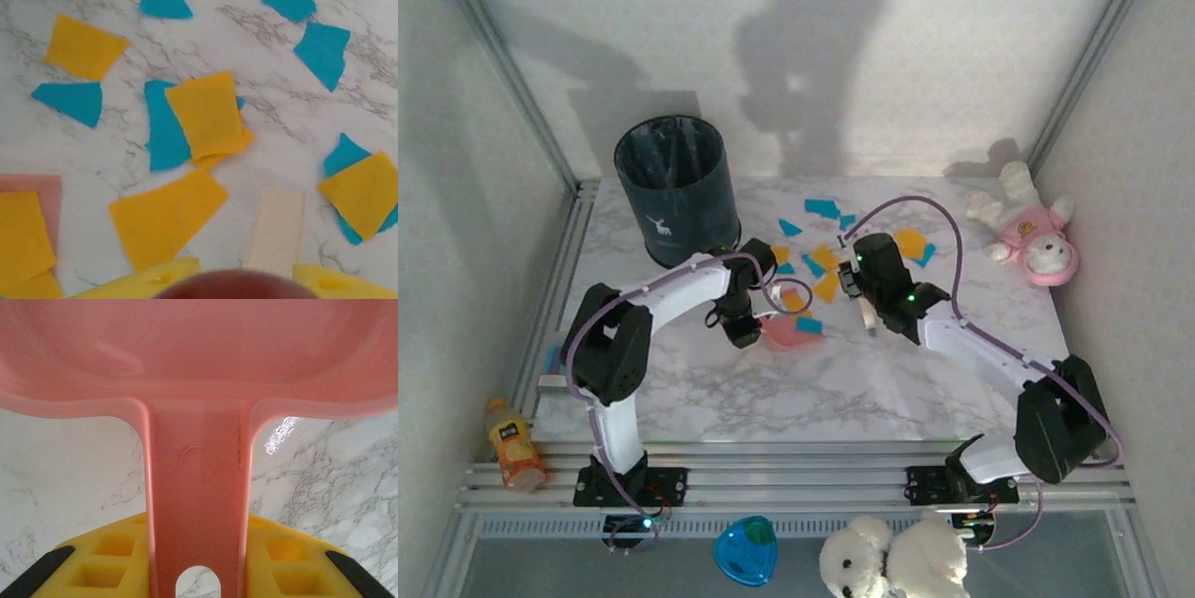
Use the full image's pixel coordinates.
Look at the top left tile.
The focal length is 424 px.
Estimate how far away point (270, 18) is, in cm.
37.3
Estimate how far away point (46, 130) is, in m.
0.290
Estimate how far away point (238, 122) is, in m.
0.312
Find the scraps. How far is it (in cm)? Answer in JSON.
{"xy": [207, 113], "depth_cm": 31.1}
